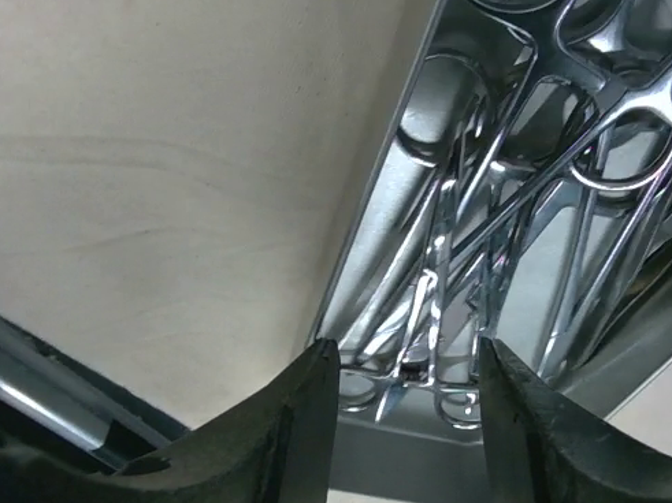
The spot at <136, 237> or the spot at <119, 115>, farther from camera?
The spot at <136, 237>.
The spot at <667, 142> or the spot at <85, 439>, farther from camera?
The spot at <85, 439>.
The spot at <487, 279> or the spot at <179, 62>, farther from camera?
The spot at <487, 279>.
